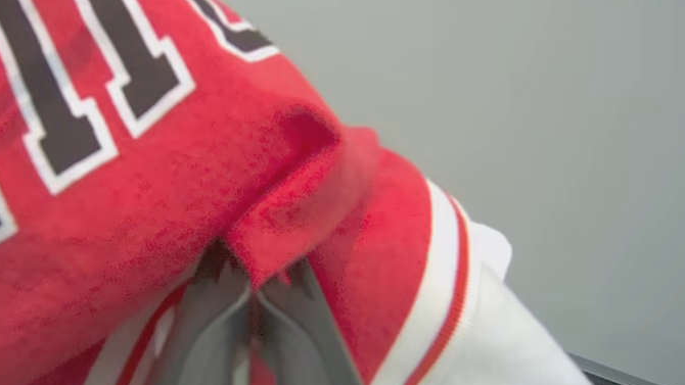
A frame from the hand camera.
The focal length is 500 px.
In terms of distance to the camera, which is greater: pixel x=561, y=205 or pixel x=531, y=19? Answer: Pixel x=561, y=205.
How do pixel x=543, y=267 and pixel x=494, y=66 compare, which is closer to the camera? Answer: Pixel x=494, y=66.
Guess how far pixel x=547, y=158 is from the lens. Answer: 57.7 cm.
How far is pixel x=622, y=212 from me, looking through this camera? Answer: 58.1 cm.
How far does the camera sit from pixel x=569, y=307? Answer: 65.5 cm.
